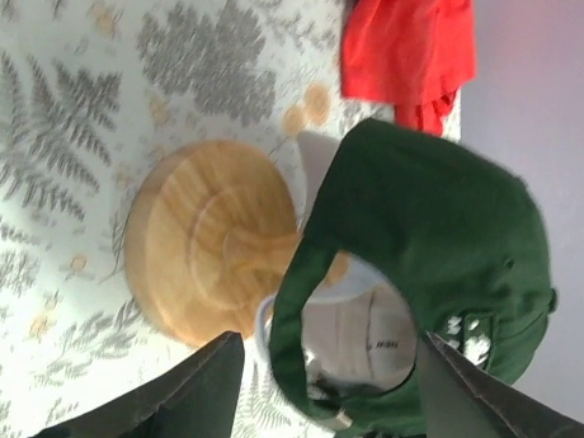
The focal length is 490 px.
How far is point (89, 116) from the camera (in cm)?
28.5
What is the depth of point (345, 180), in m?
0.216
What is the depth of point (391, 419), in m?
0.240
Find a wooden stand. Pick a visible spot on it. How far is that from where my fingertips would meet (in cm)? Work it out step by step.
Where the fingertips would meet: at (326, 338), depth ≈ 14.9 cm
Wooden stand: at (202, 257), depth ≈ 33.6 cm
Ahead = object depth − fingertip depth = 33.6 − 14.9 = 18.7 cm
Right of the fingertips ≈ -8.9 cm
Down from the fingertips ≈ -3.2 cm
Total distance = √(ahead² + right² + down²) = √(18.7² + (-8.9)² + (-3.2)²) = 21.0 cm
